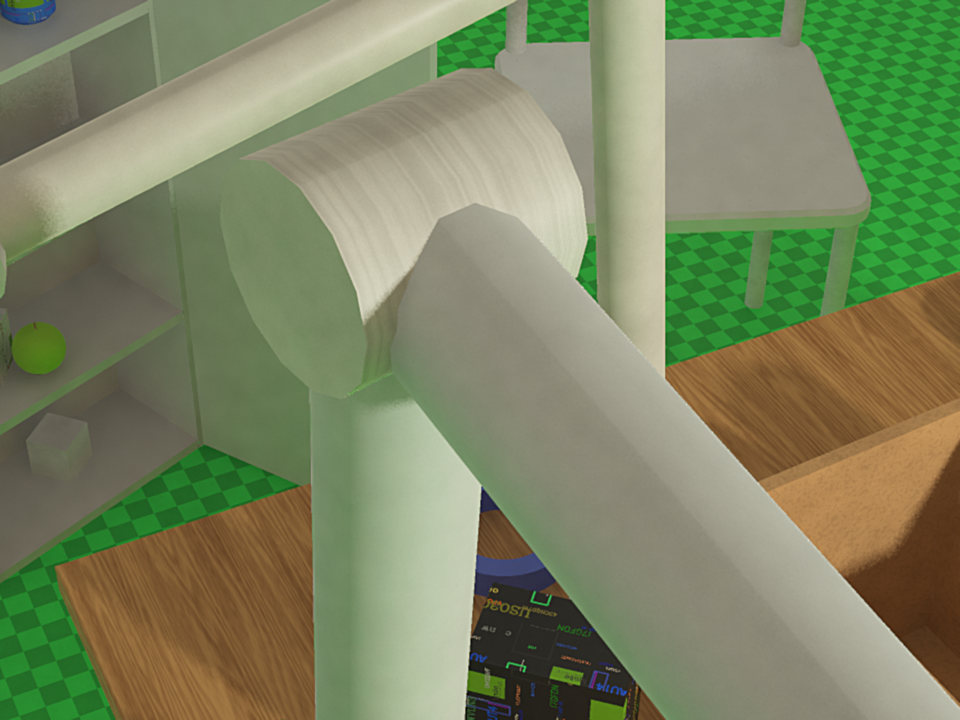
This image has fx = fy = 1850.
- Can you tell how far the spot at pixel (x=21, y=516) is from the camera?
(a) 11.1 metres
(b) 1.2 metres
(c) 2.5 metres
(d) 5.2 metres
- (c)
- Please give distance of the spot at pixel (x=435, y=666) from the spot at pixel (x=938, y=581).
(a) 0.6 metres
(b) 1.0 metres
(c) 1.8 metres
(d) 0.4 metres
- (a)
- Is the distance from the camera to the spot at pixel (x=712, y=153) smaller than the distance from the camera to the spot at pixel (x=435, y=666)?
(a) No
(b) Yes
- (a)
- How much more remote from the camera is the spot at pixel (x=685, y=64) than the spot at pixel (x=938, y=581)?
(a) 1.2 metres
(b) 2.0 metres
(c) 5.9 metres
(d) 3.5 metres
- (a)
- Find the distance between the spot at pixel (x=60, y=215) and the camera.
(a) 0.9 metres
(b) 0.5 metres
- (a)
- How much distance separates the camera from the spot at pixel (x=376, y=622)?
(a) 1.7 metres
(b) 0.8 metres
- (b)
